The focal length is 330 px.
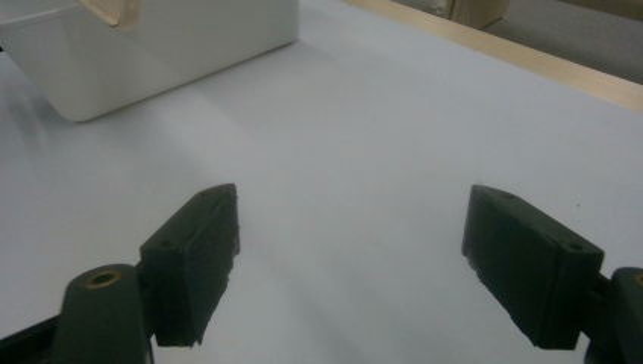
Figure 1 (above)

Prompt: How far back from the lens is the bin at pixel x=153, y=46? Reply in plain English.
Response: In camera coordinates, the bin at pixel x=153, y=46 has a depth of 0.299 m.

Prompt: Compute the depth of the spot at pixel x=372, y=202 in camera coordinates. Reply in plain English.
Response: Measured from the camera, the spot at pixel x=372, y=202 is 0.231 m away.

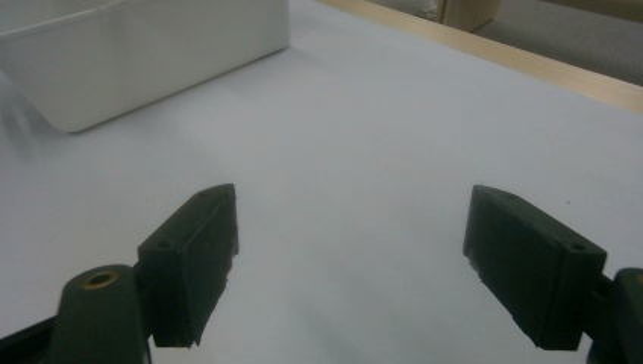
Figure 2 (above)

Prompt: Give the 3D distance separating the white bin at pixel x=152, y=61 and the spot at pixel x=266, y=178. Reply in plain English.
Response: In the real scene, the white bin at pixel x=152, y=61 and the spot at pixel x=266, y=178 are separated by 0.168 m, point to point.

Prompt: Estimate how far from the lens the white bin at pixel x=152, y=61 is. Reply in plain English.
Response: The range from the camera to the white bin at pixel x=152, y=61 is 0.307 m.

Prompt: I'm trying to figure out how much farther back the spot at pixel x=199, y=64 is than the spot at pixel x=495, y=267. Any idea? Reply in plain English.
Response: Subtracting the depth of the spot at pixel x=495, y=267 from that of the spot at pixel x=199, y=64 gives 0.252 m.

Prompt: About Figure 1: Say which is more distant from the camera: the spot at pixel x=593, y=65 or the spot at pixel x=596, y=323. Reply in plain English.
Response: For the spot at pixel x=593, y=65 versus the spot at pixel x=596, y=323, the deeper object is the spot at pixel x=593, y=65.

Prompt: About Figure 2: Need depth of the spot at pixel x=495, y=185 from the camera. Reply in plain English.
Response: Looking through the camera, the spot at pixel x=495, y=185 is about 0.237 m away.

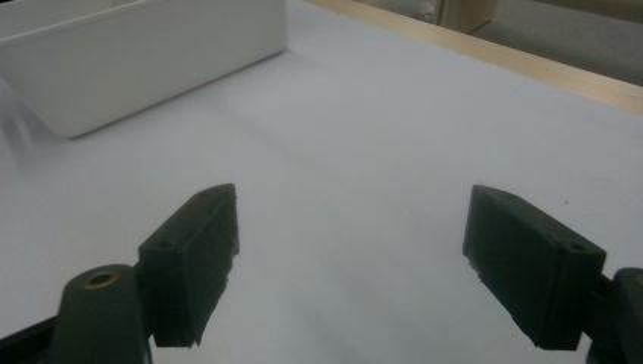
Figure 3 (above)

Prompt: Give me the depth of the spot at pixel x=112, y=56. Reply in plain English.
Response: The spot at pixel x=112, y=56 has a depth from the camera of 0.285 m.

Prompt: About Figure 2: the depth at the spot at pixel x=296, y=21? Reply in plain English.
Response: The spot at pixel x=296, y=21 sits 0.452 m from the camera.

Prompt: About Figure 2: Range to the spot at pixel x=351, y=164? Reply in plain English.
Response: Looking through the camera, the spot at pixel x=351, y=164 is about 0.260 m away.

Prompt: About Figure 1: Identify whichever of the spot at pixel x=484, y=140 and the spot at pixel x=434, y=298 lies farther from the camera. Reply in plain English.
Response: Between the spot at pixel x=484, y=140 and the spot at pixel x=434, y=298, the greater distance from the camera belongs to the spot at pixel x=484, y=140.

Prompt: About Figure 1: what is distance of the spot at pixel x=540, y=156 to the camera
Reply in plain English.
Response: Relative to the camera, the spot at pixel x=540, y=156 sits at a depth of 0.252 m.

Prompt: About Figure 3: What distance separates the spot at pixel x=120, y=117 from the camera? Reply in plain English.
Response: Measured from the camera, the spot at pixel x=120, y=117 is 0.317 m away.

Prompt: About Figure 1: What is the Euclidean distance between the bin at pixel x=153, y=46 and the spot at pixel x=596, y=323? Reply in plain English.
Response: A string stretched from the bin at pixel x=153, y=46 to the spot at pixel x=596, y=323 would measure 0.347 m.

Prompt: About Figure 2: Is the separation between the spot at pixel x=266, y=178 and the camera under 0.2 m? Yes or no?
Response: No.

